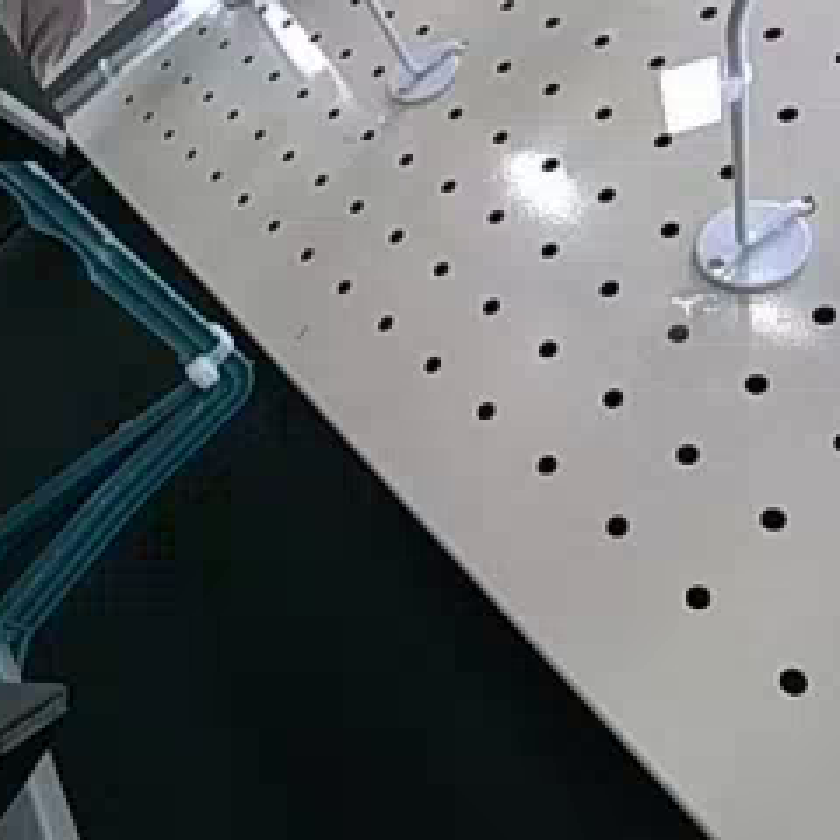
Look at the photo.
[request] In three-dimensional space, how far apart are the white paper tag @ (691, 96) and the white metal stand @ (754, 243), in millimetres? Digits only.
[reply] 74
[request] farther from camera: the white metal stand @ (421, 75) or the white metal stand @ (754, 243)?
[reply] white metal stand @ (421, 75)
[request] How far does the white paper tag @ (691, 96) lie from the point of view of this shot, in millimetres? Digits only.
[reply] 178
